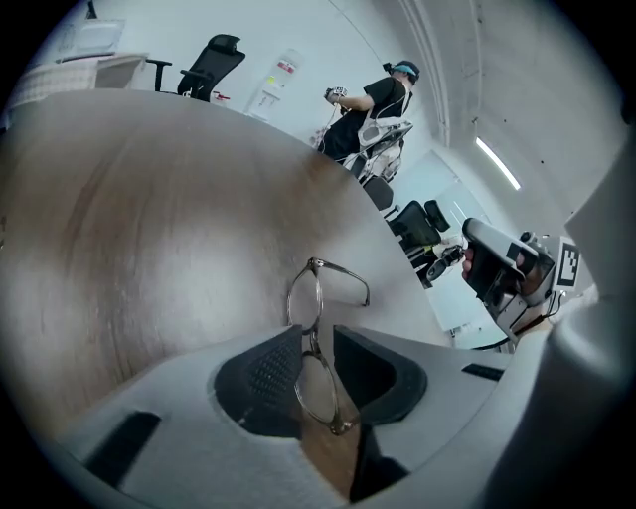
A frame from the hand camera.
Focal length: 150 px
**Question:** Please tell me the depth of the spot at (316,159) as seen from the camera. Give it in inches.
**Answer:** I'd estimate 18.9 inches.

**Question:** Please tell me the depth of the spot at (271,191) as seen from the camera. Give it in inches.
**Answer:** I'd estimate 9.0 inches.

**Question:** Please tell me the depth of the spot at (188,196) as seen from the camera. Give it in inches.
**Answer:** I'd estimate 5.1 inches.

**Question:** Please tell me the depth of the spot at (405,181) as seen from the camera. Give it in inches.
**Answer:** I'd estimate 133.1 inches.

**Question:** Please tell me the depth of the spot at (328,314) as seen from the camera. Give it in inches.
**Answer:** I'd estimate 7.0 inches.

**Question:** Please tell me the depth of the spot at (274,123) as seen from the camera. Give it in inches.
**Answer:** I'd estimate 61.0 inches.

